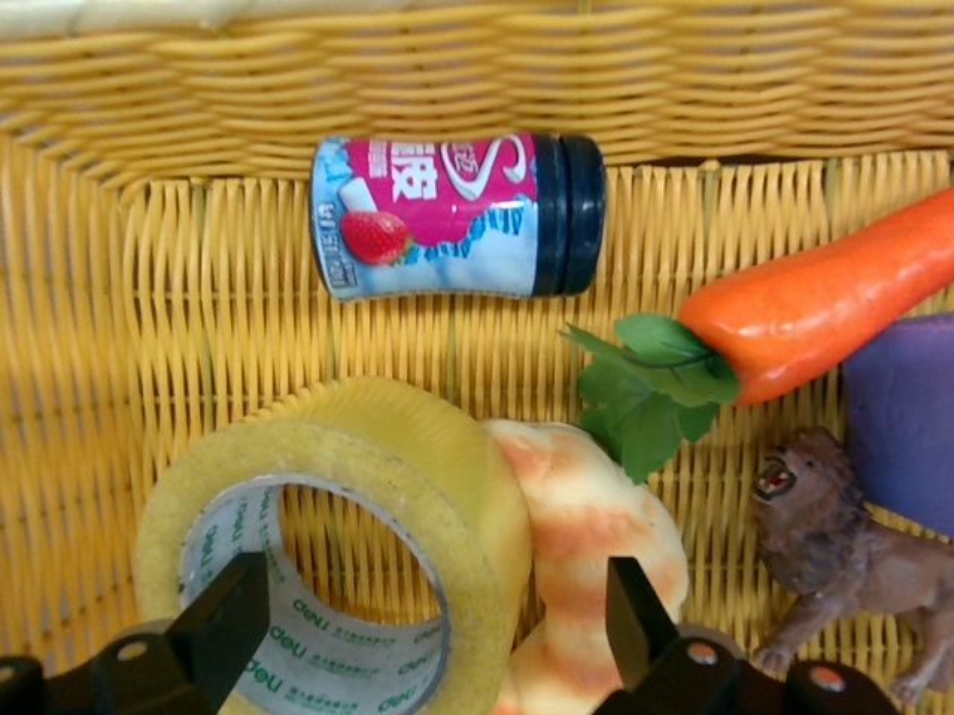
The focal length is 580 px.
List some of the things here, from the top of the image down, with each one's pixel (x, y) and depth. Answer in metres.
1. gum bottle: [516, 215], 0.154 m
2. yellow wicker basket: [160, 288], 0.202 m
3. orange toy carrot: [780, 323], 0.168 m
4. purple object: [899, 386], 0.178 m
5. yellow tape roll: [427, 468], 0.149 m
6. brown lion figurine: [817, 536], 0.184 m

